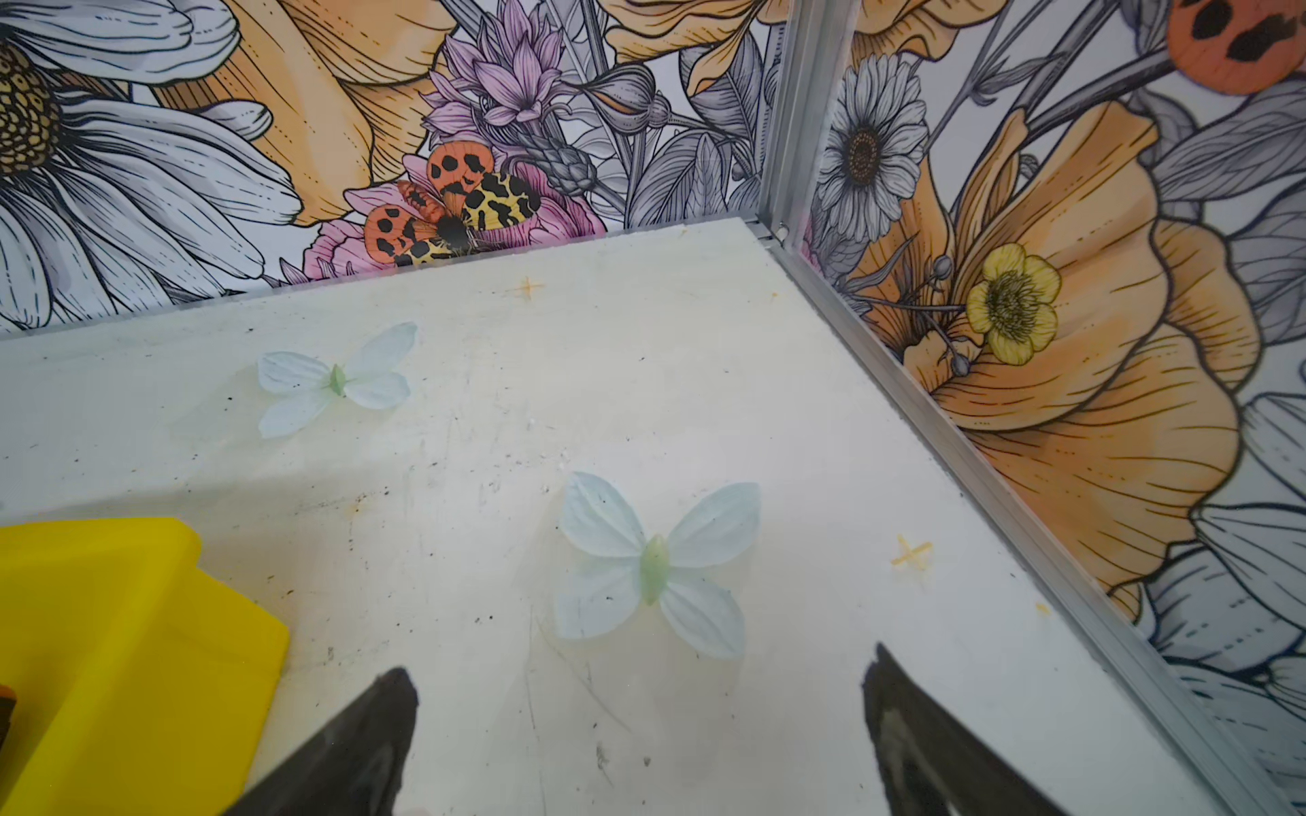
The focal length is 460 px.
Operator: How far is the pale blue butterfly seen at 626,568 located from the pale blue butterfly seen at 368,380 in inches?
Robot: 8.6
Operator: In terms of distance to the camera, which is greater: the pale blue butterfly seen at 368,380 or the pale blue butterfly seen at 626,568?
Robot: pale blue butterfly seen at 368,380
